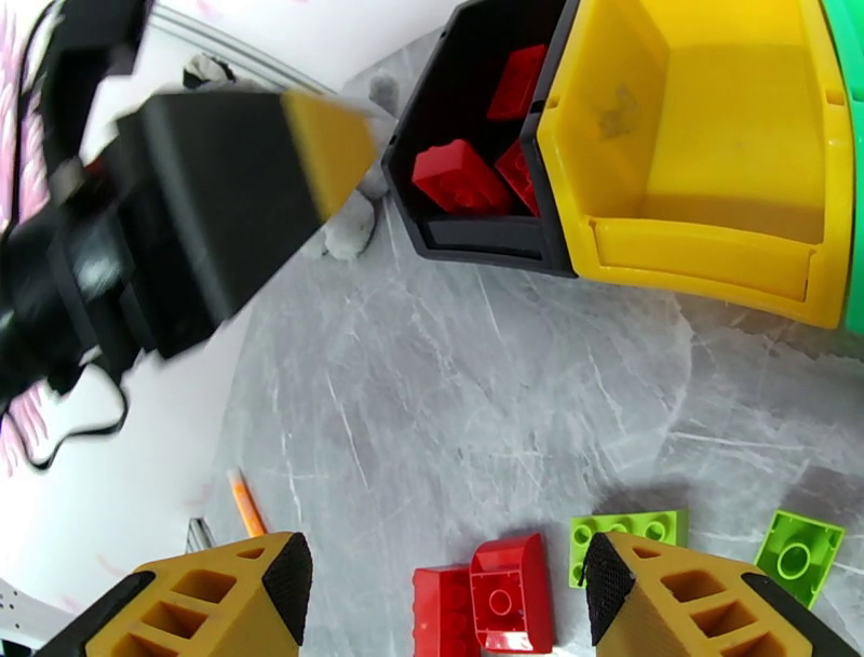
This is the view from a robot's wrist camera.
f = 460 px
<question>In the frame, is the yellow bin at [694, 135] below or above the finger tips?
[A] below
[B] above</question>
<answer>B</answer>
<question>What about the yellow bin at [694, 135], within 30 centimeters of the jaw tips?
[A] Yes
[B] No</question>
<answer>A</answer>
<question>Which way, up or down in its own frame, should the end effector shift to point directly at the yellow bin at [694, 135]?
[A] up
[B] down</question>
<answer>A</answer>
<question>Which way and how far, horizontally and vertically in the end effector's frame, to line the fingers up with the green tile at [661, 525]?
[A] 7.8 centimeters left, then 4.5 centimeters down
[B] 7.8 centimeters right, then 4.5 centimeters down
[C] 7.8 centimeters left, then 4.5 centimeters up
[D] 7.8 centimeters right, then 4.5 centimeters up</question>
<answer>B</answer>
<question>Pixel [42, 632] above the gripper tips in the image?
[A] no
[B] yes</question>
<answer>A</answer>
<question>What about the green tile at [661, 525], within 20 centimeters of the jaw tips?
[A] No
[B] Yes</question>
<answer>B</answer>
